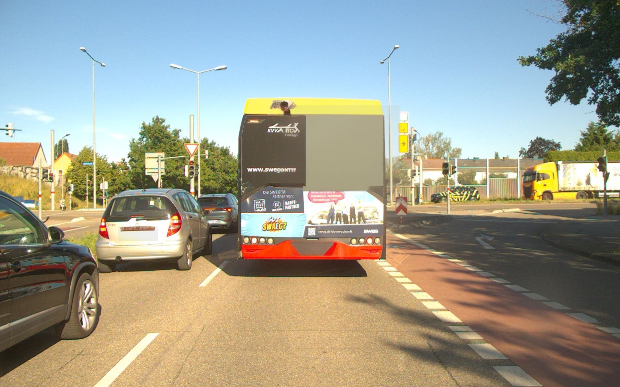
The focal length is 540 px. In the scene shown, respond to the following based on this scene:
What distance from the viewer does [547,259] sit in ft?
41.1

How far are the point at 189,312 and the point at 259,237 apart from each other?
2.29 meters

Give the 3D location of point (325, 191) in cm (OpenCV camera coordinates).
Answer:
(27, -3, 944)

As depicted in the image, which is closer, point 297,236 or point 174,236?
point 297,236

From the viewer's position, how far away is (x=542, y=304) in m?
7.50

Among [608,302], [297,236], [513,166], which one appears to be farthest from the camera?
[513,166]

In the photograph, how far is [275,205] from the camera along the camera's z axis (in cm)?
903

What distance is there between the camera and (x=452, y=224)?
972 inches

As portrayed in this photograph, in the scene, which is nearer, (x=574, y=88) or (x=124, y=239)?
(x=124, y=239)

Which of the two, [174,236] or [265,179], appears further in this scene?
[174,236]

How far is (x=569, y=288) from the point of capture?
8771mm

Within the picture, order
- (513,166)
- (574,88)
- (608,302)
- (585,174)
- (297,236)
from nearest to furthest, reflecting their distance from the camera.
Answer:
(608,302), (297,236), (574,88), (585,174), (513,166)

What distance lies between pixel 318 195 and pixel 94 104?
3992 cm

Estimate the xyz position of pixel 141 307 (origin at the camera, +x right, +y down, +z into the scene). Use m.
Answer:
(-2.24, 1.45, 7.21)

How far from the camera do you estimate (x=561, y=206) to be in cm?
3860

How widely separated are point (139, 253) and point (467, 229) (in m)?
14.9

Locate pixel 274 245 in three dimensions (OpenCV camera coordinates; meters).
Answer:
(-0.59, 0.84, 9.07)

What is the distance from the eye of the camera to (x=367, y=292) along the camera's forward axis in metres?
8.26

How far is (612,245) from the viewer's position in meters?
14.3

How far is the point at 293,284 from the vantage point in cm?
897

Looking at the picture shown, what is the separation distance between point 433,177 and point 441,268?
56.1 metres

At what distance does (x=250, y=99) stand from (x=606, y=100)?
1262 centimetres

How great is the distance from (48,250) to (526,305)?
6021 millimetres
